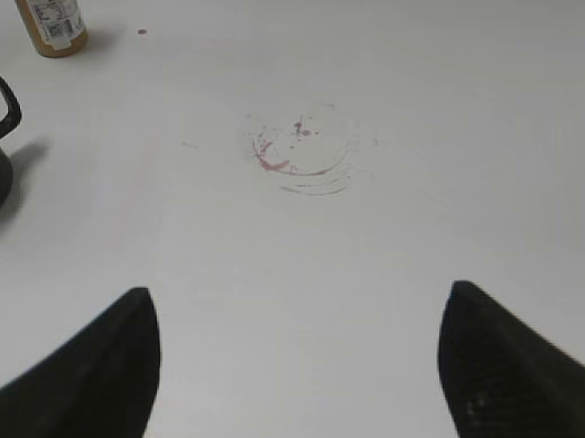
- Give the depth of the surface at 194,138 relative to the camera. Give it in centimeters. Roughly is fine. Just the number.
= 46
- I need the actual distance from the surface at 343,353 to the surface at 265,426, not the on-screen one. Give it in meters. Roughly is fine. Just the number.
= 0.06
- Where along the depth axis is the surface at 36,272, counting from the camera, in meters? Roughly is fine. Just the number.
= 0.38
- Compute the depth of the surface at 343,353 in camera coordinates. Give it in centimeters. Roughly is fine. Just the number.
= 34
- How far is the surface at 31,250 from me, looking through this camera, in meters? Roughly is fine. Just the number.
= 0.40
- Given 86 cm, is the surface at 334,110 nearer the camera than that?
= Yep
